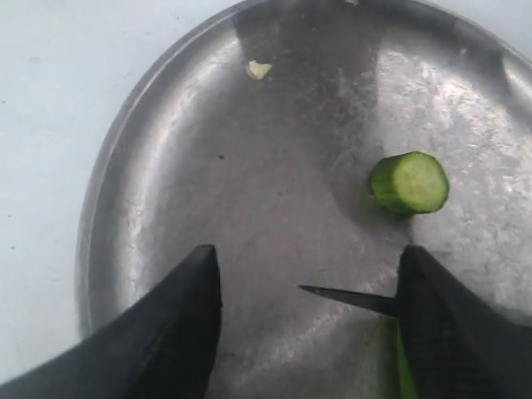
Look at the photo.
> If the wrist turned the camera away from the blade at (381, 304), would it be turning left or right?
Left.
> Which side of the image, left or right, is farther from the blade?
Left.
